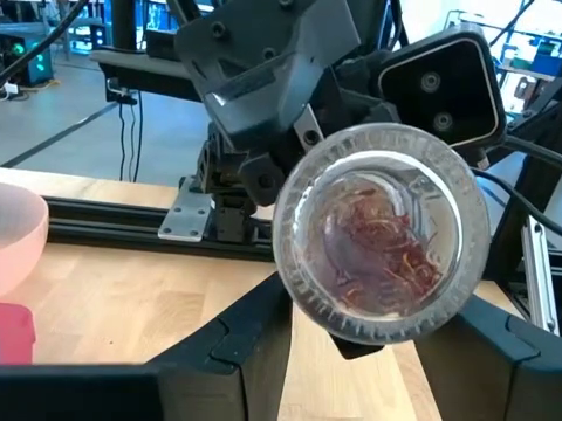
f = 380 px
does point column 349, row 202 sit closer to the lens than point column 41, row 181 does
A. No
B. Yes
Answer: B
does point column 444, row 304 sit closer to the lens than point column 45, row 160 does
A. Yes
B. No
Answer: A
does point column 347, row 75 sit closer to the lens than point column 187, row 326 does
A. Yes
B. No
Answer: A
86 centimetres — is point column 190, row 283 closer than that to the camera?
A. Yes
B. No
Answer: A
